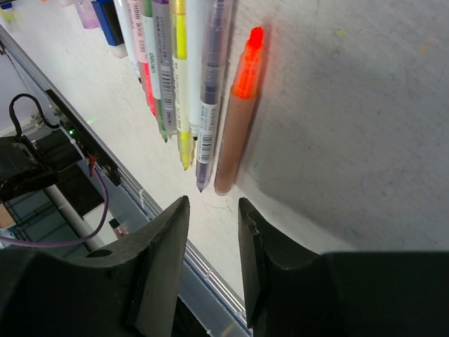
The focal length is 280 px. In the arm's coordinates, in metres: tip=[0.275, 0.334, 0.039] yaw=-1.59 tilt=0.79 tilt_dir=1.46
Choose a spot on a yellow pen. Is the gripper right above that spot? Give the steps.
Yellow pen: pixel (177, 21)
Where the gripper would land: (243, 180)
Offset right in the image ≈ -0.033 m
Offset up in the image ≈ 0.081 m
Image right, in the arm's axes = (cos(yaw), sin(yaw)) = (cos(-1.59), sin(-1.59)) = (-0.019, -1.000)
Image up, in the arm's axes = (-sin(yaw), cos(yaw)) = (1.000, -0.019)
Move = offset right * image right + offset up * image up = -0.033 * (-0.019, -1.000) + 0.081 * (1.000, -0.019) = (0.082, 0.031) m
New position = tip + move = (0.275, 0.334) + (0.082, 0.031) = (0.357, 0.365) m
Distance to move = sqrt(0.082^2 + 0.031^2) = 0.088 m
Lined up (within 0.02 m)? 0.088 >= 0.02, so no
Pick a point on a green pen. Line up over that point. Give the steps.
Green pen: pixel (153, 71)
Where the gripper would land: (243, 180)
Offset right in the image ≈ -0.058 m
Offset up in the image ≈ 0.050 m
Image right, in the arm's axes = (cos(yaw), sin(yaw)) = (cos(-1.59), sin(-1.59)) = (-0.019, -1.000)
Image up, in the arm's axes = (-sin(yaw), cos(yaw)) = (1.000, -0.019)
Move = offset right * image right + offset up * image up = -0.058 * (-0.019, -1.000) + 0.050 * (1.000, -0.019) = (0.051, 0.057) m
New position = tip + move = (0.275, 0.334) + (0.051, 0.057) = (0.326, 0.391) m
Distance to move = sqrt(0.051^2 + 0.057^2) = 0.076 m
Lined up before the move (within 0.02 m)? 0.076 >= 0.02, so no
